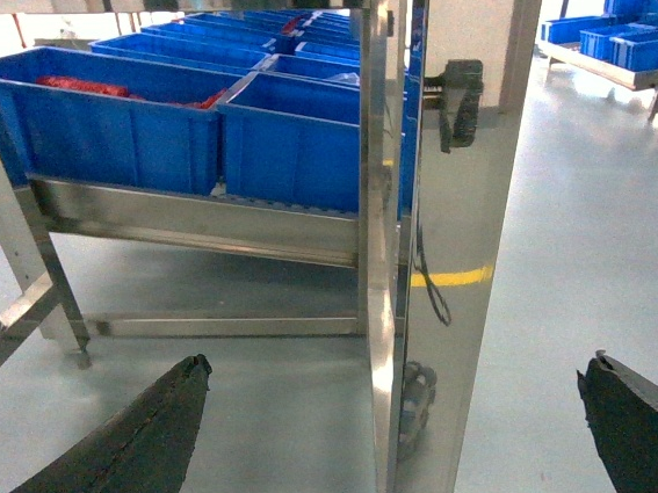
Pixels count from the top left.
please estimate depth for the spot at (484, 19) That's 0.149 m.
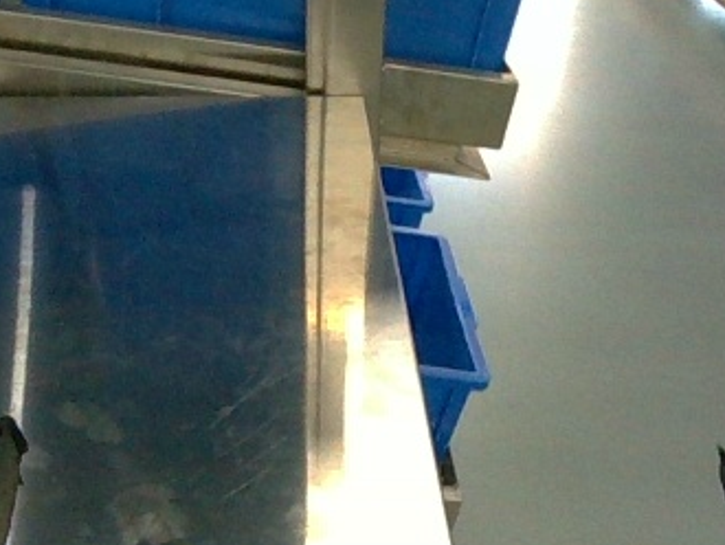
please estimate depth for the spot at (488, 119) That's 0.838 m.
